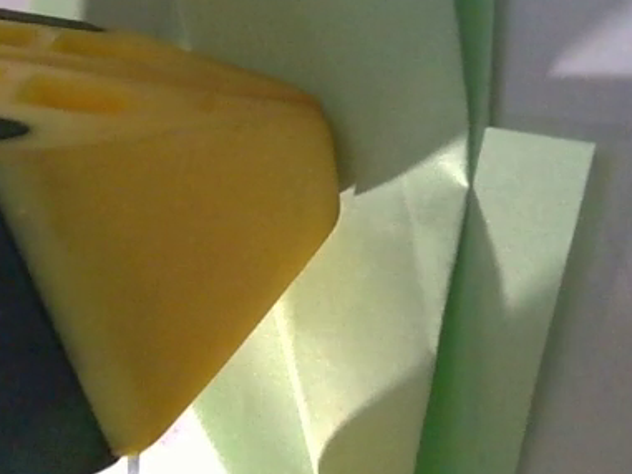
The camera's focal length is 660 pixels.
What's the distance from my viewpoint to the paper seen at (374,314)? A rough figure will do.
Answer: About 0.08 m
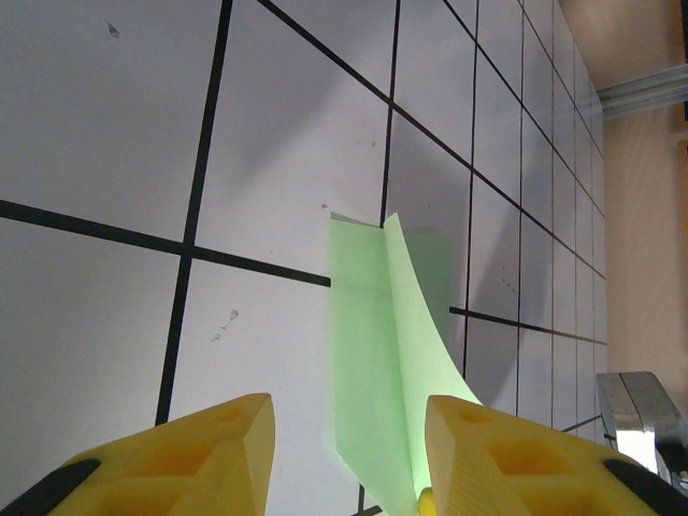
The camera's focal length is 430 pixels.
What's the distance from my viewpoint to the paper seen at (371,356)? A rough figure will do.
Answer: About 0.20 m
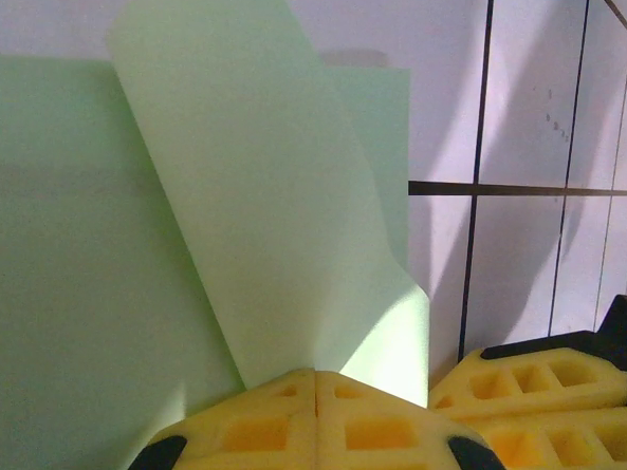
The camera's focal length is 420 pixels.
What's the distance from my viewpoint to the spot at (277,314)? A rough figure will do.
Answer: About 0.08 m
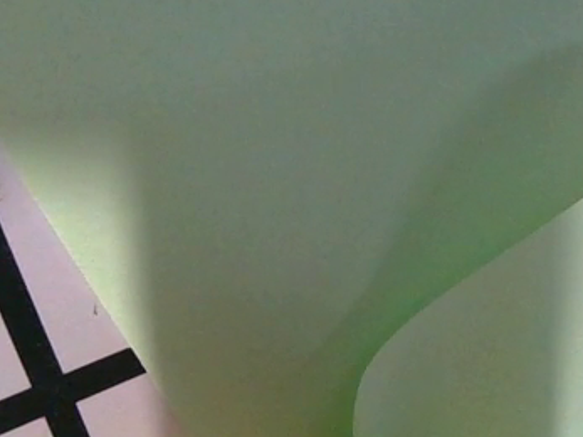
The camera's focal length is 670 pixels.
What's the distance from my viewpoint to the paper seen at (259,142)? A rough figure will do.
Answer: About 0.09 m
